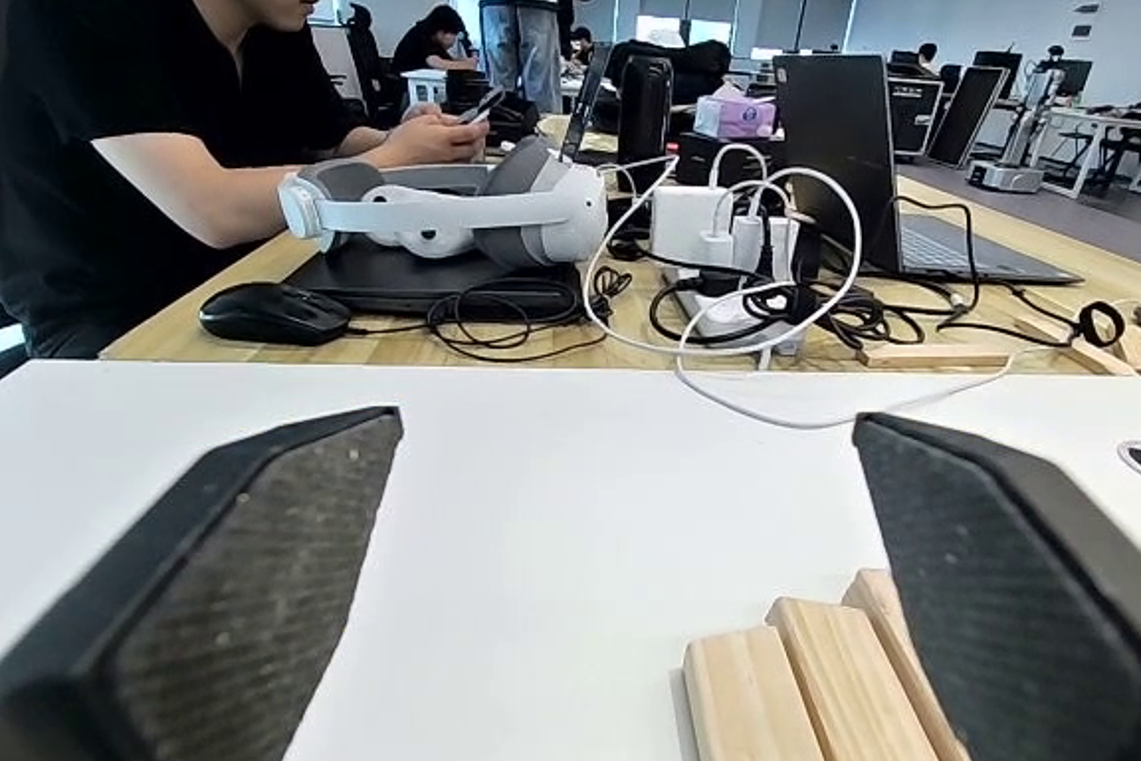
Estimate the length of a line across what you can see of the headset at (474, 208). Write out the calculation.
Actual span: about 26.6 cm
Opposite edges: (291, 229), (604, 194)
Span in the image = sqrt((604 - 291)^2 + (229 - 194)^2) = 315 px
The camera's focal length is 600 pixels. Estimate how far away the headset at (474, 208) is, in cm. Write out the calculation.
Distance = focal length * actual span / span in the image = 600 * 26.6 / 315 = 50.7 cm
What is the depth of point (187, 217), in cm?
62.9
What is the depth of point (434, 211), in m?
0.505
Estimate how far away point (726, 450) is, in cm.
36.0
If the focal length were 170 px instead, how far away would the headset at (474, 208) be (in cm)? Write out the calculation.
Distance = focal length * actual span / span in the image = 170 * 26.6 / 315 = 14.4 cm
